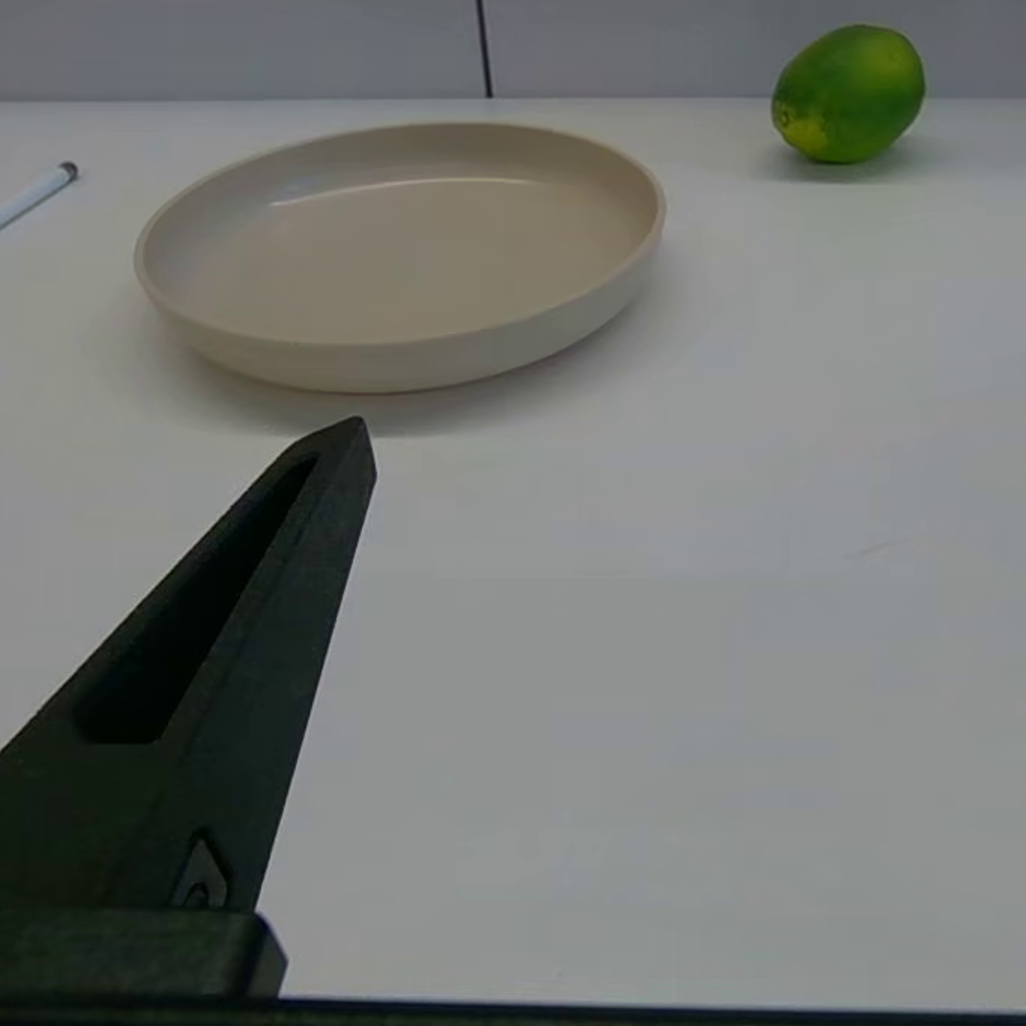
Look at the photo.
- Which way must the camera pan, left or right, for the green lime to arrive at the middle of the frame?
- Right
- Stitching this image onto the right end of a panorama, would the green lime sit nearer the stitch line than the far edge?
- No
